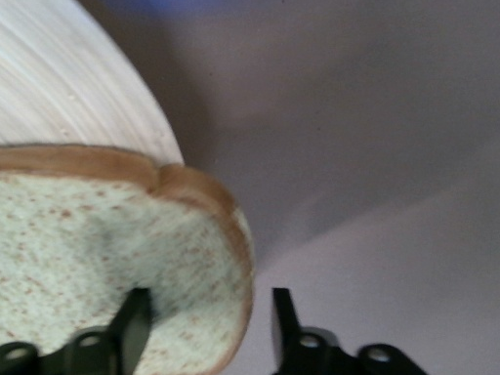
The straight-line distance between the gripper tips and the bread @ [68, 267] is 6.2 cm.
